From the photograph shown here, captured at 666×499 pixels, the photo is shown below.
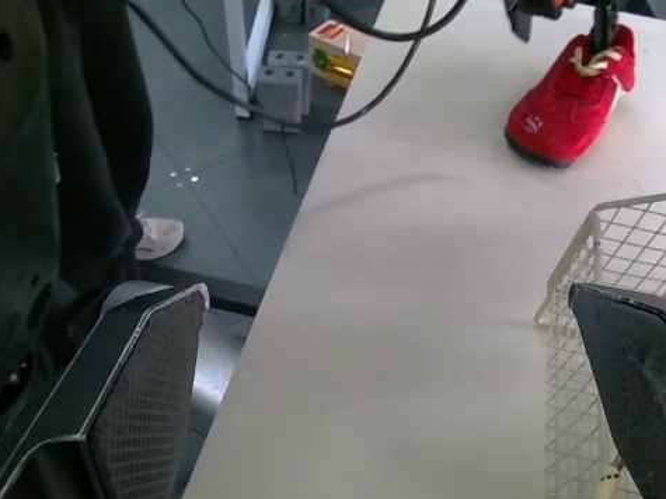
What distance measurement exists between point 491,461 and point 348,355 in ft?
0.35

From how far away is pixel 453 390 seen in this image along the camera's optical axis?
0.33 m

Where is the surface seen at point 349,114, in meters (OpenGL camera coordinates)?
(0.015, 0.119, -0.496)

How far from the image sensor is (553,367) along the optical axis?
344 millimetres

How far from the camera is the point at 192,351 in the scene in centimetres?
9.9

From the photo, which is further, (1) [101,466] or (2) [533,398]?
(2) [533,398]

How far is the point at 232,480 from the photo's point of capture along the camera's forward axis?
0.30 meters

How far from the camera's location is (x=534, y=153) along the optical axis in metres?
0.46

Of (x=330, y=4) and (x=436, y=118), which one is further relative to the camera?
(x=436, y=118)

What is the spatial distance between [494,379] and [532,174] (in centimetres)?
19.7

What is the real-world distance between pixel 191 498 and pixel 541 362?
0.23 m

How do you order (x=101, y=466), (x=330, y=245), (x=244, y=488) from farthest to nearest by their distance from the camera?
(x=330, y=245)
(x=244, y=488)
(x=101, y=466)

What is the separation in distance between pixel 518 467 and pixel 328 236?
20.2 centimetres

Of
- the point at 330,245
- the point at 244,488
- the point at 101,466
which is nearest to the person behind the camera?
the point at 101,466

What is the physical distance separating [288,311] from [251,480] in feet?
0.36

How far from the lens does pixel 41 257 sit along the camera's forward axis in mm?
287

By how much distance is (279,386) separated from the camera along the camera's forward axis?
13.09 inches

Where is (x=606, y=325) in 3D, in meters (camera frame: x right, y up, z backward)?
(0.044, -0.012, -0.087)

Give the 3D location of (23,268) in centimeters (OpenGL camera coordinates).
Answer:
(-15.1, -1.0, -27.4)

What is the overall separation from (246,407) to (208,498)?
0.05 m

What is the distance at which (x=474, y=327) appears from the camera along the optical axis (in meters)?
0.36

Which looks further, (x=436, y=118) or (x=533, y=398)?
(x=436, y=118)

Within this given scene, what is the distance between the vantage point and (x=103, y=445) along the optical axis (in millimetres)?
63
